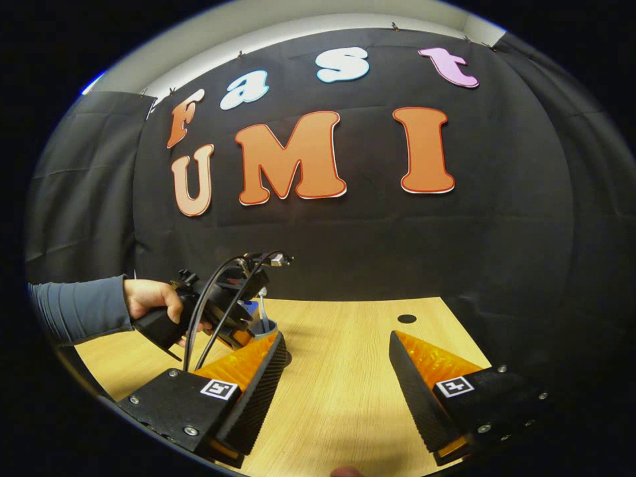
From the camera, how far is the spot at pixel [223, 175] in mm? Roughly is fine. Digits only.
673
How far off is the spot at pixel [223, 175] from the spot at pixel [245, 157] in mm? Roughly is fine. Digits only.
120
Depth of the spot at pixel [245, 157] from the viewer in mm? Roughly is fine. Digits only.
624
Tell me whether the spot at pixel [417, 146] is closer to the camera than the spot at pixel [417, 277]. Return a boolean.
true
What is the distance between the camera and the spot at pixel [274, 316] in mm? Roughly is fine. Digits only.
610
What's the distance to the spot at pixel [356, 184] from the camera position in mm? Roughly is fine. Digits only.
549
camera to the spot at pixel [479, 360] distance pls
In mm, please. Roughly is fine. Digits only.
259
